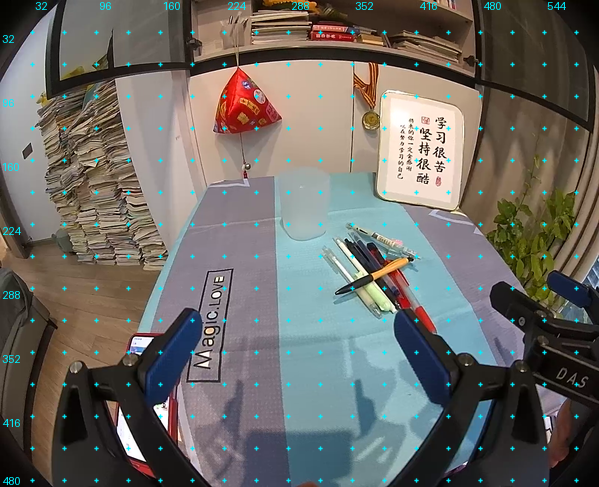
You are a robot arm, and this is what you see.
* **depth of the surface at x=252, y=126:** 0.574 metres
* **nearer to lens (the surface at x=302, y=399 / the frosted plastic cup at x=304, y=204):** the surface at x=302, y=399
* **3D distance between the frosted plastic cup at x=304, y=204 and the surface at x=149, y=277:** 1.053 metres
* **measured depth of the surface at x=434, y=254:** 0.320 metres
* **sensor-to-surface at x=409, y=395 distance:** 0.170 metres
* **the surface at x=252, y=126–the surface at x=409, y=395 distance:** 0.672 metres
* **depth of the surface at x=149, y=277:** 0.987 metres
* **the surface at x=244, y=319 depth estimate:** 0.251 metres
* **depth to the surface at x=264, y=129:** 0.656 metres
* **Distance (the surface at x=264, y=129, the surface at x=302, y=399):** 0.707 metres
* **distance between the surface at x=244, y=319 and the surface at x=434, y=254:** 0.294 metres
